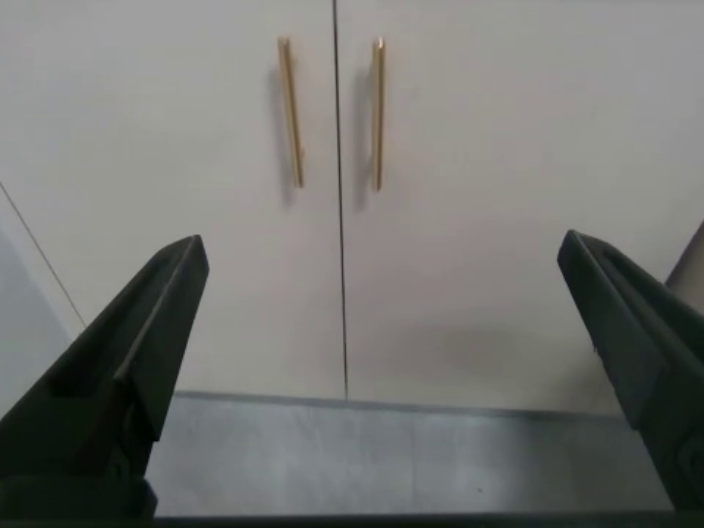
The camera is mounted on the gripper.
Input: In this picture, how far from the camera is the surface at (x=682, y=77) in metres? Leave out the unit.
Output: 0.412
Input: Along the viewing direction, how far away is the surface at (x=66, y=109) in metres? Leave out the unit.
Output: 0.468
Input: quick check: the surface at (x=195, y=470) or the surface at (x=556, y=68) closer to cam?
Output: surface at (x=556, y=68)
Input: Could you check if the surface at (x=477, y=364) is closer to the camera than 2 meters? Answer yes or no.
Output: Yes.
